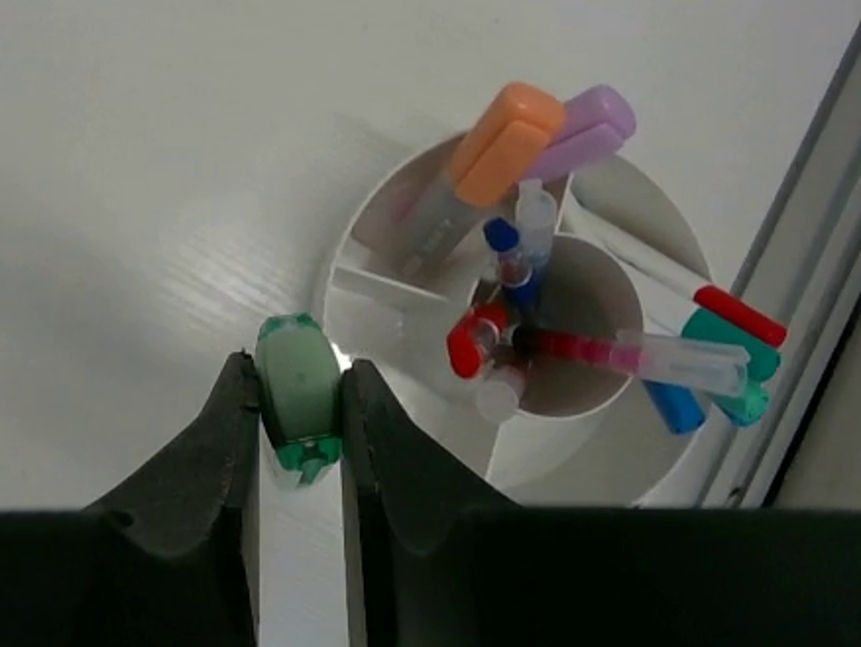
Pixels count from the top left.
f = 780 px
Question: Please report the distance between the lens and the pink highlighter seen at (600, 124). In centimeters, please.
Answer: Maybe 25.4 centimeters.

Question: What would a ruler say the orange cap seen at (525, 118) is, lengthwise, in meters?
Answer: 0.047 meters.

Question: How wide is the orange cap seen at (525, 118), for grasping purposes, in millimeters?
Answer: Roughly 22 millimeters.

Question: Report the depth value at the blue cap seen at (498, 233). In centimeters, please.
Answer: Estimated at 21.1 centimeters.

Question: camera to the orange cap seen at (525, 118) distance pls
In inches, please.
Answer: Approximately 9.5 inches.

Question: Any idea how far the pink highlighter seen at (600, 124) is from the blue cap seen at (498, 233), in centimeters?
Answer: Straight line: 7.2 centimeters.

